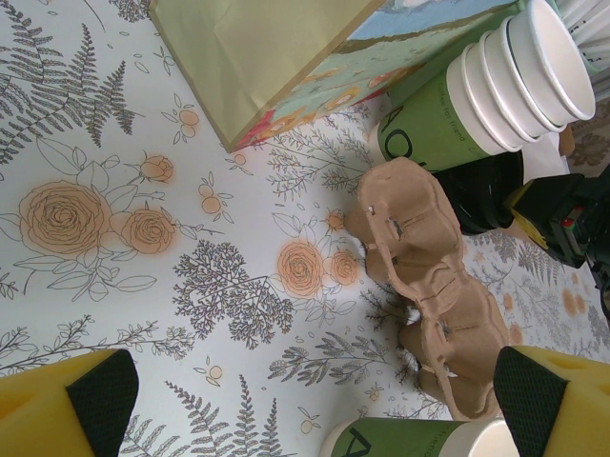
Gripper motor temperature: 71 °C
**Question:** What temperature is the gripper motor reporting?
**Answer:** The gripper motor is reporting 71 °C.

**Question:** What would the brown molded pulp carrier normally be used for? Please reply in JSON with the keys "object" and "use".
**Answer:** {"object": "molded pulp cup carrier", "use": "holding drink cups so they can be carried together"}

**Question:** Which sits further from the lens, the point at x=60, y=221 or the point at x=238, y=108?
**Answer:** The point at x=238, y=108, it's more distant.

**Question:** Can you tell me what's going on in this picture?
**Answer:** A gripper with yellow and black fingers is over a floral-patterned surface holding green and white paper cups, a brown pulp cup carrier and a paper bag or box, with another yellow and black device off to the side.

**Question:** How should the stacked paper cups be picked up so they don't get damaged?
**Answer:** Gently, without squeezing

